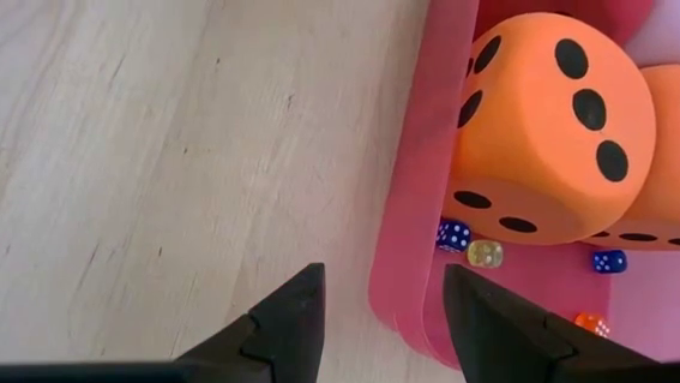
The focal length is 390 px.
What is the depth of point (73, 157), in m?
0.159
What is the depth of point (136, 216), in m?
0.163
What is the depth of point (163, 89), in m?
0.176
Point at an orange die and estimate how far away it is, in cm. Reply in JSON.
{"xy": [553, 156], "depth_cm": 14.1}
